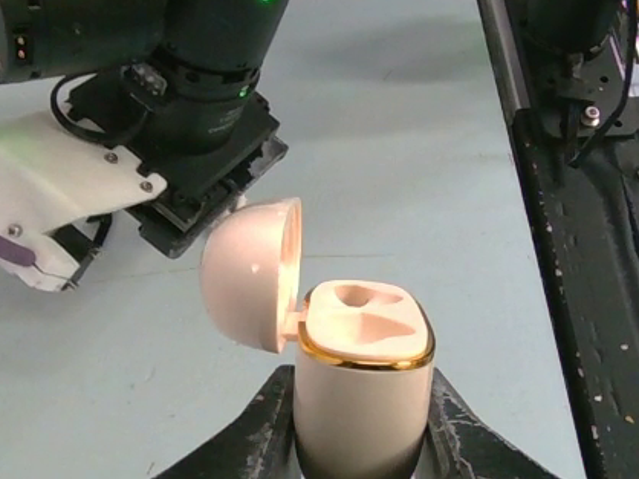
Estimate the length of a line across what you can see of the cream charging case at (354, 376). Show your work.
True size ≈ 5.0 cm
Edge pixels: (252, 205), (411, 472)
Apparent size = √((411 − 252)² + (472 − 205)²) = 311 px
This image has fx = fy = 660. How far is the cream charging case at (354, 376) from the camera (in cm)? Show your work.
Depth = focal length × true size ÷ apparent size = 660 × 5.0 ÷ 311 = 10.6 cm
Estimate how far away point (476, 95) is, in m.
0.478
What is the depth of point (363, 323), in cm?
10.7
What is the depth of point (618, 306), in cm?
41.2
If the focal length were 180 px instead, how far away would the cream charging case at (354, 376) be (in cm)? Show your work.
Depth = focal length × true size ÷ apparent size = 180 × 5.0 ÷ 311 = 2.9 cm
